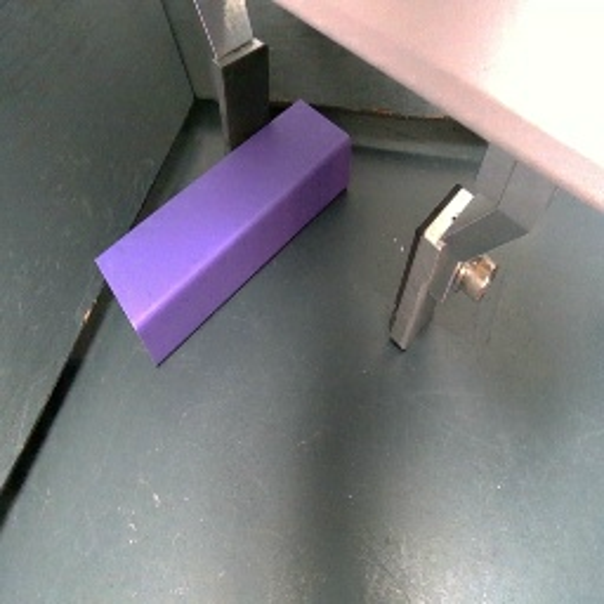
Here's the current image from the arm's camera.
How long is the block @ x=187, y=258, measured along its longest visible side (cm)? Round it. 10 centimetres
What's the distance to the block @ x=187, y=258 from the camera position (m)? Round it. 0.13 metres
